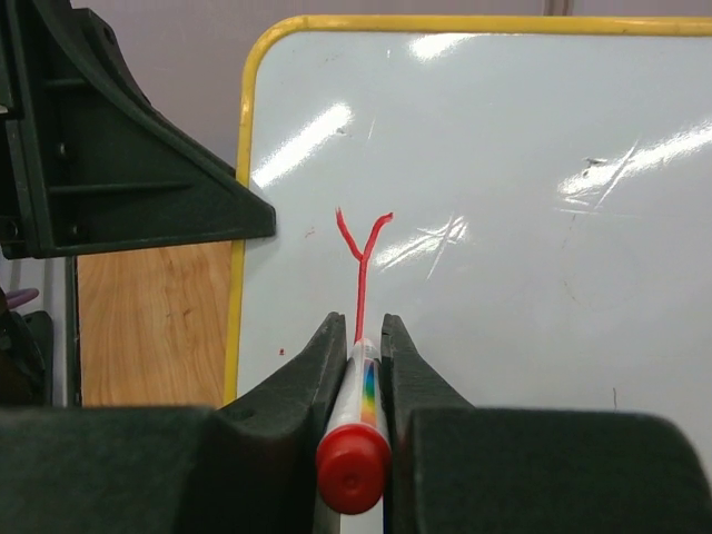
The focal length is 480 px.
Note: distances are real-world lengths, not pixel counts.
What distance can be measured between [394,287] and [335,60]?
90 millimetres

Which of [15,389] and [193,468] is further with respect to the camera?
[15,389]

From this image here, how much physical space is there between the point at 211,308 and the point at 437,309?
0.952 ft

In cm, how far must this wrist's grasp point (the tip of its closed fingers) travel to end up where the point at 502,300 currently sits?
5.9

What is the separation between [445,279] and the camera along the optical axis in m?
0.182

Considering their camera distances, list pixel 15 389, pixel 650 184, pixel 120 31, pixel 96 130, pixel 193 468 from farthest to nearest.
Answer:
1. pixel 120 31
2. pixel 15 389
3. pixel 96 130
4. pixel 650 184
5. pixel 193 468

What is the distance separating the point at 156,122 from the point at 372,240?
0.093m

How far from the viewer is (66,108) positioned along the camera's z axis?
0.587ft

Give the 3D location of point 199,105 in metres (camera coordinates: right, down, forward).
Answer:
(-0.188, -0.196, 0.588)

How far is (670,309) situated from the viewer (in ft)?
0.527

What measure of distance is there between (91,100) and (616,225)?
7.67 inches

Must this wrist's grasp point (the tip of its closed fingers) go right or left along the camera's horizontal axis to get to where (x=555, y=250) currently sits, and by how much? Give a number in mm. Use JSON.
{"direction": "right", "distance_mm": 69}

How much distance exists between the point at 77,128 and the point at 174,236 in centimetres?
5.1

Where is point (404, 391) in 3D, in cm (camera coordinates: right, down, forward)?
(0.9, 2.3, 8.7)

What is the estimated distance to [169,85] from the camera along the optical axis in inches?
22.13

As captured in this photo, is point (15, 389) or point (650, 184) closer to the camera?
point (650, 184)

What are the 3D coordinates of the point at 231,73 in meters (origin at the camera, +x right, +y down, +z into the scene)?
(-0.148, -0.232, 0.582)

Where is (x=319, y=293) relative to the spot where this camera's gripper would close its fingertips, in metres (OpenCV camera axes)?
(-0.018, -0.008, 0.046)

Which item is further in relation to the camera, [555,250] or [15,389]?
[15,389]

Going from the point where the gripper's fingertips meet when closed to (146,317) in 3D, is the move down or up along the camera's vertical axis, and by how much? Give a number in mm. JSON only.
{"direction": "down", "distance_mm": 25}

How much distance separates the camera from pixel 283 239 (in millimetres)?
196

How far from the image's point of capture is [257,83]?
19.0cm

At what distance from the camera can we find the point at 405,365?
0.331ft

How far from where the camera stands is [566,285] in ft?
0.556

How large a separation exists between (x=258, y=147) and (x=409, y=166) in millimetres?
61

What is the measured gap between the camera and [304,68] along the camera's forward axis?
7.29 inches

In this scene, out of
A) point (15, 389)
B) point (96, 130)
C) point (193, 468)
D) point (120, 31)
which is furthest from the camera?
point (120, 31)
